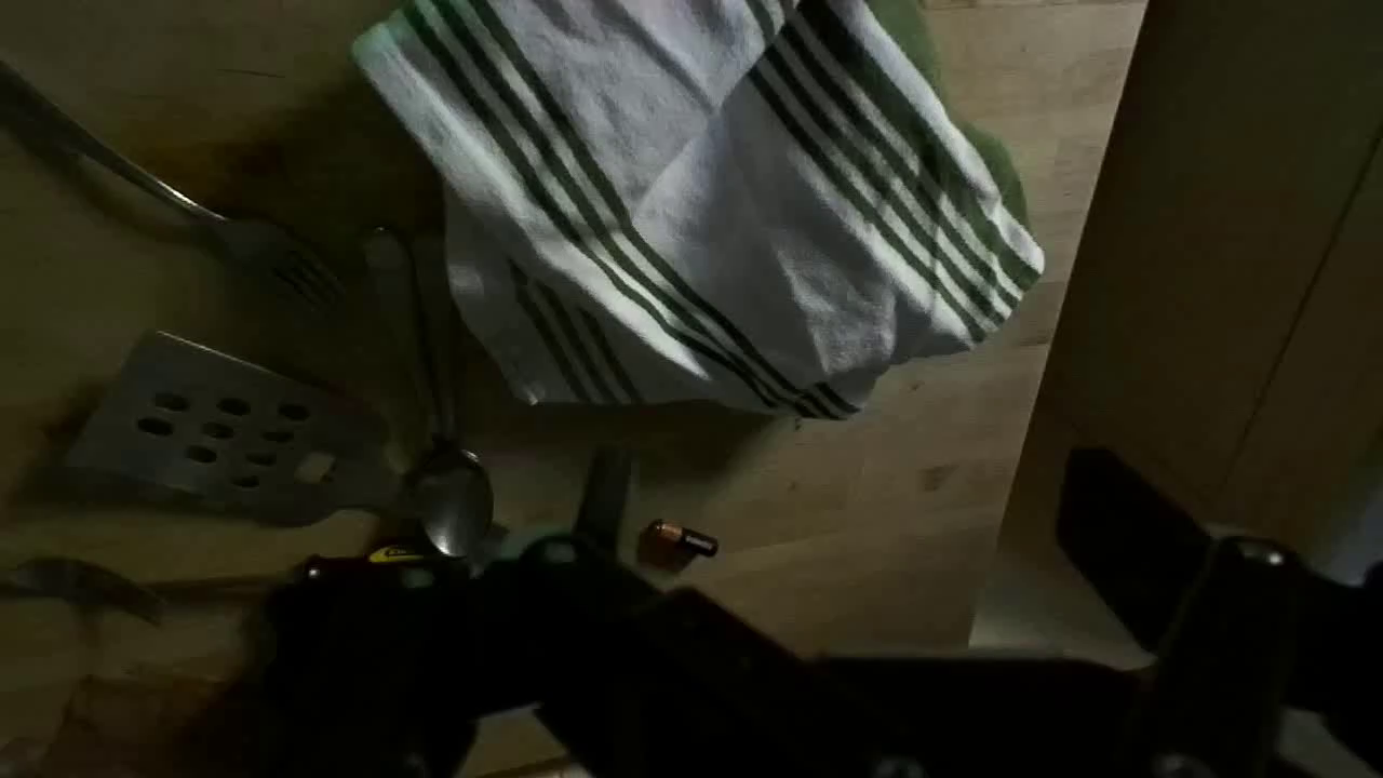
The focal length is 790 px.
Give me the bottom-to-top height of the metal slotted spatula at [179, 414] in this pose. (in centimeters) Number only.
2
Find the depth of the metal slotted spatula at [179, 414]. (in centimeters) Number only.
39
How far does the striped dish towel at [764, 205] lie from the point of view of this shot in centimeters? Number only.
38
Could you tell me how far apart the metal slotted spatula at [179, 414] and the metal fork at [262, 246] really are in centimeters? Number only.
10
